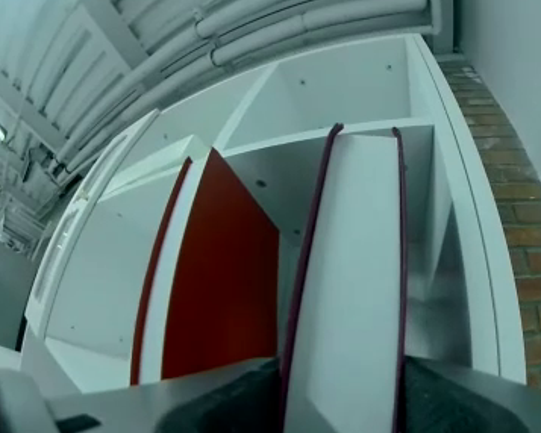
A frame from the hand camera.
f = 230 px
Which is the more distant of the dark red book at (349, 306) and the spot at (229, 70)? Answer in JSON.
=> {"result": "spot at (229, 70)"}
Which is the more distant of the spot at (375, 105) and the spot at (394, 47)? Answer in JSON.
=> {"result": "spot at (375, 105)"}
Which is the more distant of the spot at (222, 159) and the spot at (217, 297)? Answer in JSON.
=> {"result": "spot at (222, 159)"}
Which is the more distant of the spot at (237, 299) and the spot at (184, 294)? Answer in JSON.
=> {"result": "spot at (237, 299)"}
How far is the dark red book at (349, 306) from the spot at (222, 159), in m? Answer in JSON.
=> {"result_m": 0.213}
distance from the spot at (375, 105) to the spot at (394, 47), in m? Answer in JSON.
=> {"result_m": 0.136}
